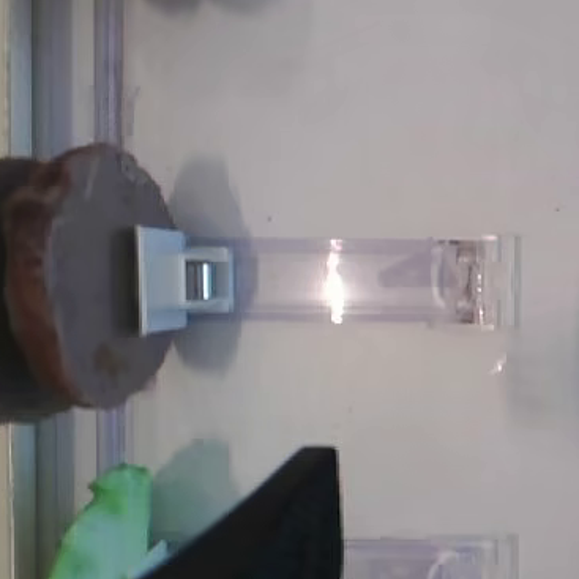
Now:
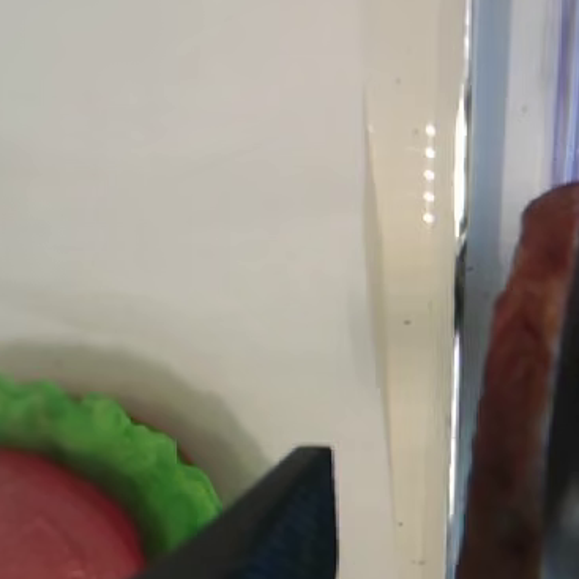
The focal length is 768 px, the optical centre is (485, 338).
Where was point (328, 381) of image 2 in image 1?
out of view
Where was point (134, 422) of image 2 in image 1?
out of view
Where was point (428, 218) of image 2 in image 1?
hidden
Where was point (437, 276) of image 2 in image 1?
hidden
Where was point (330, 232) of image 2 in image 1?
out of view
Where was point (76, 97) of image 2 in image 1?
out of view
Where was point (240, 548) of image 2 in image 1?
on the gripper
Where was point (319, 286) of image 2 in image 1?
out of view
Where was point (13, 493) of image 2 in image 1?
out of view
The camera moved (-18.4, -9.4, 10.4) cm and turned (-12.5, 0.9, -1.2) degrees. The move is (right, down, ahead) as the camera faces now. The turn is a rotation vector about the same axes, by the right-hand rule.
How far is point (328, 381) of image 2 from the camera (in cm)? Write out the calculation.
Match in image 1: out of view, so can't triangulate
Depth by eye ≈ 21.4 cm
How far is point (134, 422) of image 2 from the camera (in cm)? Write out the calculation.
Match in image 1: out of view, so can't triangulate
Depth by eye ≈ 19.7 cm
